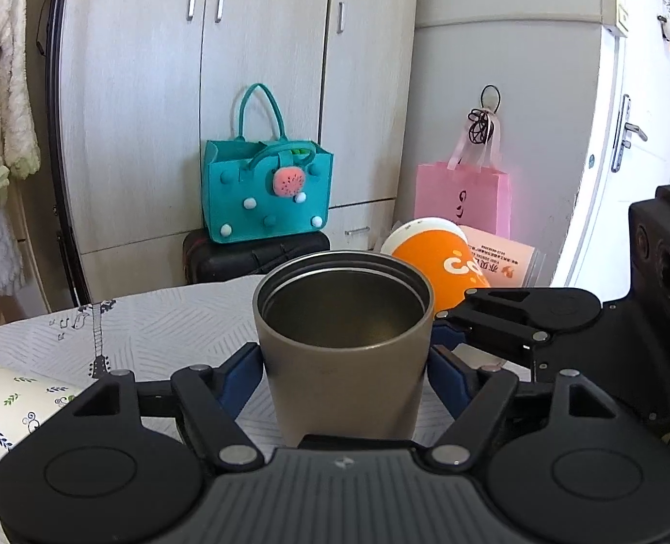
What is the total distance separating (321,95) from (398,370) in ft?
3.167

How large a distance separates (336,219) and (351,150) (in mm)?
226

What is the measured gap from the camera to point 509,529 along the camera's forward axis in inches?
1.48

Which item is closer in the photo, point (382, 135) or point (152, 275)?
point (152, 275)

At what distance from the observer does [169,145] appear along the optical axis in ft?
2.495

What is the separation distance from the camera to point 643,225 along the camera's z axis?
0.106m

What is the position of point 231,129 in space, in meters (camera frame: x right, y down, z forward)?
(-0.260, -0.357, 0.831)

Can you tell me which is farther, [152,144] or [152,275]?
[152,275]

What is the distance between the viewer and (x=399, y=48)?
3.238 feet

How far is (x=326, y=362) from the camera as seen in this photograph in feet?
0.372

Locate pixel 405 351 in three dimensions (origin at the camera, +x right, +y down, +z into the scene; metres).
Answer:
(0.024, 0.027, 0.120)

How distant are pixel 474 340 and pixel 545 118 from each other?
2.680 feet

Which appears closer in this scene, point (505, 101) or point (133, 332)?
point (133, 332)

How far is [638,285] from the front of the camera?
12.1 cm

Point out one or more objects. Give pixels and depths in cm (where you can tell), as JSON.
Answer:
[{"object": "orange paper cup", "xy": [439, 262], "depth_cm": 27.0}, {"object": "tan metal cup", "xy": [343, 354], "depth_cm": 11.1}, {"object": "pink bag", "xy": [463, 194], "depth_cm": 92.9}, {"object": "teal felt bag", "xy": [267, 190], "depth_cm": 75.2}, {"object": "white paper cup", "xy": [12, 406]}, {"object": "table", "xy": [152, 334], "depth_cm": 25.5}]

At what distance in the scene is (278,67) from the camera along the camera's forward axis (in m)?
0.821

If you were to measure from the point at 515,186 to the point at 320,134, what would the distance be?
559 mm

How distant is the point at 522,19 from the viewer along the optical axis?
0.677 meters
